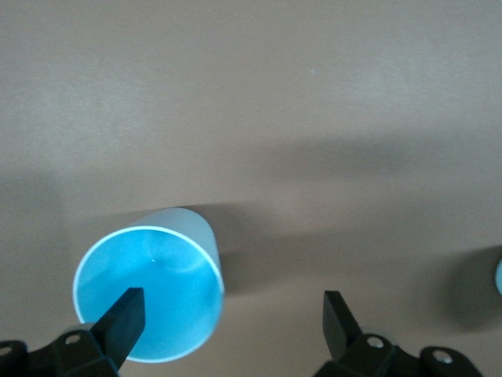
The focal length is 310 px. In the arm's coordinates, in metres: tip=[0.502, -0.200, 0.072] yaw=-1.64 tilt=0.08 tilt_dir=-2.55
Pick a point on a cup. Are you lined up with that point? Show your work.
Cup: pixel (165, 254)
Where the gripper would land: (235, 254)
Offset right in the picture ≈ -0.055 m
Offset up in the picture ≈ 0.002 m
Picture right, in the arm's axes = (cos(yaw), sin(yaw)) = (cos(-1.64), sin(-1.64)) = (-0.069, -0.998)
Picture up, in the arm's axes = (-sin(yaw), cos(yaw)) = (0.998, -0.069)
Move = offset right * picture right + offset up * picture up = -0.055 * (-0.069, -0.998) + 0.002 * (0.998, -0.069) = (0.006, 0.055) m
Goal = tip + move = (0.502, -0.200) + (0.006, 0.055) = (0.508, -0.145) m
Length of the move = sqrt(0.006^2 + 0.055^2) = 0.055 m
Lined up (within 0.02 m)? 0.055 >= 0.02, so no
